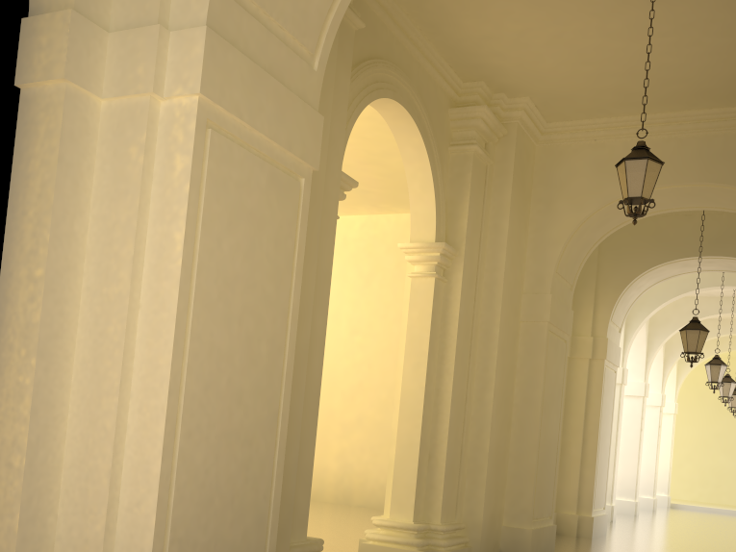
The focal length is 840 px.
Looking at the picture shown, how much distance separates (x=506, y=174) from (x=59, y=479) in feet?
28.9

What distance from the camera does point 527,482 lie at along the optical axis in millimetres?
12424

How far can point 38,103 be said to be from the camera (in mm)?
5495

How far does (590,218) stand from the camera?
43.0 feet

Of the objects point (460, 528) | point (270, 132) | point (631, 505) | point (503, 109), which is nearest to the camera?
point (270, 132)

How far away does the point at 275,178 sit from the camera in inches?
244

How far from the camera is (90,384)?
207 inches

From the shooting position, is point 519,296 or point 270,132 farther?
point 519,296

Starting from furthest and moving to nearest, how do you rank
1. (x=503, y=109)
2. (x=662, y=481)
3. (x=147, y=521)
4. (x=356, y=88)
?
(x=662, y=481), (x=503, y=109), (x=356, y=88), (x=147, y=521)

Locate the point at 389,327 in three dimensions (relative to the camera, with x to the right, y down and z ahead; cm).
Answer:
(48, 116, 1905)

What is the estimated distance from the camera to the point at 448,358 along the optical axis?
11.5 meters

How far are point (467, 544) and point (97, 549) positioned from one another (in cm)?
763

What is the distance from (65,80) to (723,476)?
3569cm

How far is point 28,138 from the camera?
5479 mm

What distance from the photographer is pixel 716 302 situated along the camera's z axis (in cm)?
2465

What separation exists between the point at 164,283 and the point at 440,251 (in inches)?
258

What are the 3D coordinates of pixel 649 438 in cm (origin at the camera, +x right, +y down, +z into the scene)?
(959, 547, 2813)

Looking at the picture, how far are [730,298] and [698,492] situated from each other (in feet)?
47.6

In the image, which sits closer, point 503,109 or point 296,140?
point 296,140

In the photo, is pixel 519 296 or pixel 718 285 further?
pixel 718 285

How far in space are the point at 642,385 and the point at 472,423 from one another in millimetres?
14618

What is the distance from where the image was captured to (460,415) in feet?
38.4

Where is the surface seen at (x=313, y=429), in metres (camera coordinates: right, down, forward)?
(-0.54, 1.49, 8.10)
